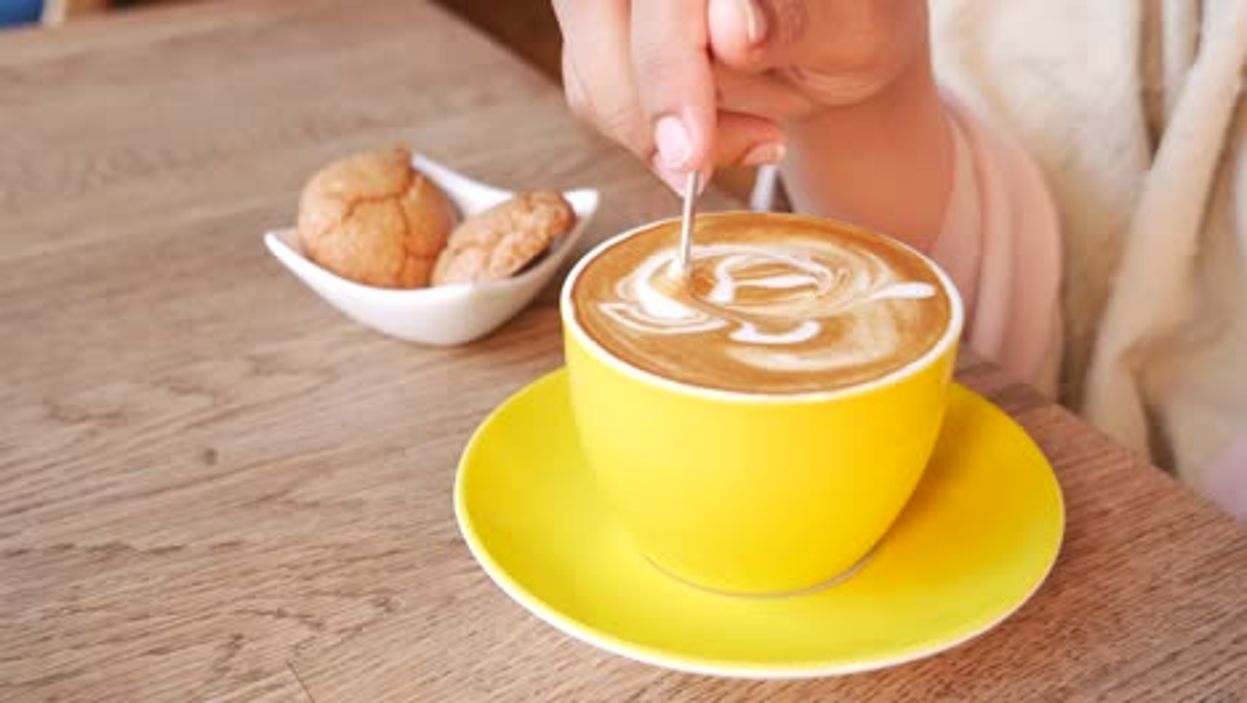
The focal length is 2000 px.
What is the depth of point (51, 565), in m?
0.535
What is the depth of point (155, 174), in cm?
72.6
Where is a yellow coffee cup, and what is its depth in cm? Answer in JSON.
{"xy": [752, 459], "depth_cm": 49.3}
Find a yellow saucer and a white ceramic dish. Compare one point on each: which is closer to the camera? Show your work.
Yellow saucer: at (776, 637), depth ~ 50.4 cm
White ceramic dish: at (443, 299), depth ~ 60.6 cm
Depths: 50.4 < 60.6
Closer: yellow saucer
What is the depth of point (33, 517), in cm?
55.2
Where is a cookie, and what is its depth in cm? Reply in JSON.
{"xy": [374, 219], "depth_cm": 63.4}
